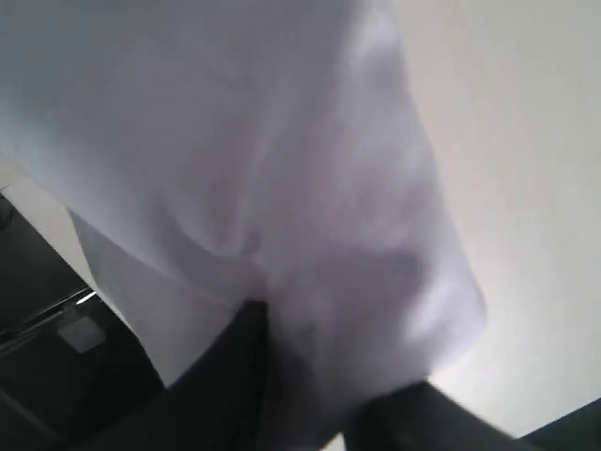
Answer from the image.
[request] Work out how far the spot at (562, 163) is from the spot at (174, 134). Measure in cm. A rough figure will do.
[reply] 25
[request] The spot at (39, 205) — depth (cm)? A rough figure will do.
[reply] 26
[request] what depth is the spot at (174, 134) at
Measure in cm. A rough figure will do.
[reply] 20
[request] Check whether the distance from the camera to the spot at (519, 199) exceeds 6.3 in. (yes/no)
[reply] yes
